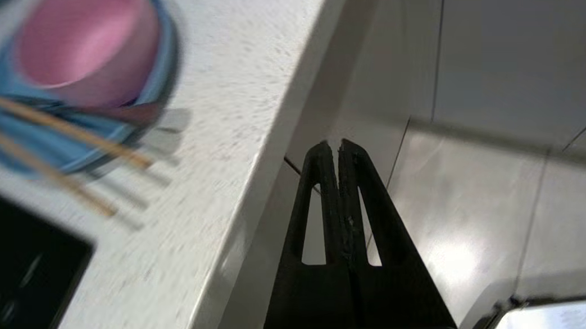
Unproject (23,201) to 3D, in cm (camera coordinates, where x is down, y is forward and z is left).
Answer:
(3.5, 34.8, 25.8)

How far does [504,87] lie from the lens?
28.08 inches

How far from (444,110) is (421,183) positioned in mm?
265

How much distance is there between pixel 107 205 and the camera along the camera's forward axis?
1.028ft

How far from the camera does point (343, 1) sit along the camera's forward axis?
0.35 meters

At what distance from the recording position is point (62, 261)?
11.71 inches

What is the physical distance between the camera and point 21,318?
0.948ft

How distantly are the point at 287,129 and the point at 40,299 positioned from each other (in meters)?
0.24

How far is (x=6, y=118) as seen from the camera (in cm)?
36.7

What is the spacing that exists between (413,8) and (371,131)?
0.703 feet

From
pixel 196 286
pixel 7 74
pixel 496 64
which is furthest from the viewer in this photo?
pixel 496 64

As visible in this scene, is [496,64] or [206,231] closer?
[206,231]

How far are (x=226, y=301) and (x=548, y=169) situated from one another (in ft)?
3.25

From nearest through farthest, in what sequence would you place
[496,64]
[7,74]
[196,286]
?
[196,286]
[7,74]
[496,64]

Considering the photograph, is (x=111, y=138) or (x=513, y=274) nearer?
(x=111, y=138)

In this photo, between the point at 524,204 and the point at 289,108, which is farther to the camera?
the point at 524,204

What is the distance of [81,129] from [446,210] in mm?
929

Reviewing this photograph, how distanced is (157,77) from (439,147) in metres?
0.93

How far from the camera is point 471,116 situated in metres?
0.86

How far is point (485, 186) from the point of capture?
0.98 meters

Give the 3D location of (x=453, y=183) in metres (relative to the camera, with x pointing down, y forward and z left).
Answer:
(0.055, 1.019, -0.453)

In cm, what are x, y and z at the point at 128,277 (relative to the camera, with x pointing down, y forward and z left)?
(8.8, 28.1, 12.8)

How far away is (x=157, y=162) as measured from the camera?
31.2cm
